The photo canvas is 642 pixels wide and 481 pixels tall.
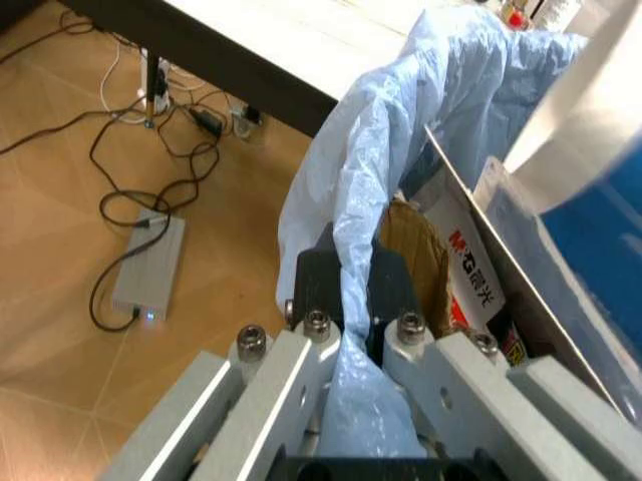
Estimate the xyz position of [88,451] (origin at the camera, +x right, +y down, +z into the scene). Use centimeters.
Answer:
(-49.8, 34.0, 69.9)

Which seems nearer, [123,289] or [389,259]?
[389,259]

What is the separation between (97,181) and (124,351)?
0.455m

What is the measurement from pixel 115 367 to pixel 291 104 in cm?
76.9

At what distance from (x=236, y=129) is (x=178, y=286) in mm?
623

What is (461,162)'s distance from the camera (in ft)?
0.581

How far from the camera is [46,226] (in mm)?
894

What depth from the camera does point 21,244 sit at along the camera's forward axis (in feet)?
2.782

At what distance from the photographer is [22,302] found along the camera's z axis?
0.785 metres

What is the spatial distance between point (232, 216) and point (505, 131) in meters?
1.075

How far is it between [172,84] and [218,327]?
34.96 inches

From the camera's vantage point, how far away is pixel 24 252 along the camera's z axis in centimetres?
84.1

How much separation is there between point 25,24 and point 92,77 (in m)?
0.289

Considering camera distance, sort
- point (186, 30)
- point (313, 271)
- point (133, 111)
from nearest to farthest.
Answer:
point (313, 271)
point (186, 30)
point (133, 111)

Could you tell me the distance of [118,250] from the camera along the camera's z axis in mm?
941

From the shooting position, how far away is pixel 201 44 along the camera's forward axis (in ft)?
0.861

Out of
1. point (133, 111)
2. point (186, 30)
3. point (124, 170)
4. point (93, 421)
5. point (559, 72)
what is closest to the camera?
point (559, 72)

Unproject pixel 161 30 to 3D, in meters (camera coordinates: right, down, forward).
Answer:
(-0.128, -0.131, 0.263)

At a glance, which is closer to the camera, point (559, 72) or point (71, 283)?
point (559, 72)

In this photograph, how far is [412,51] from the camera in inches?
5.18

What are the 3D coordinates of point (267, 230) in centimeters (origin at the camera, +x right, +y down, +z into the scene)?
(-18.6, -3.3, 119.7)

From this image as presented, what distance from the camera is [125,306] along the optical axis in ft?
2.791

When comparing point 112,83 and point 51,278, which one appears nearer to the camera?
point 51,278
